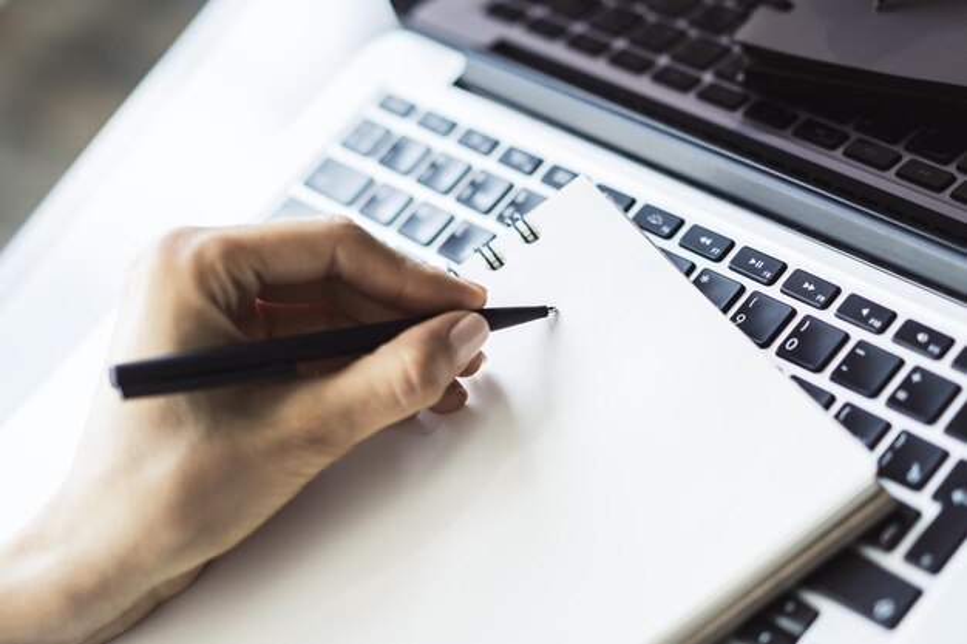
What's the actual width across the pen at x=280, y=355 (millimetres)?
11 mm.
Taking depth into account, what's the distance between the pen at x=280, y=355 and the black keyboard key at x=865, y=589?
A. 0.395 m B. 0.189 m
B.
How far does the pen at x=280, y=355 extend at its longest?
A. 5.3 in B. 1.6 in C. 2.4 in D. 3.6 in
A.
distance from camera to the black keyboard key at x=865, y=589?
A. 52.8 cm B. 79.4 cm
A.
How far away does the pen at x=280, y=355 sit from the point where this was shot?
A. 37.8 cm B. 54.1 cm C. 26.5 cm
B.
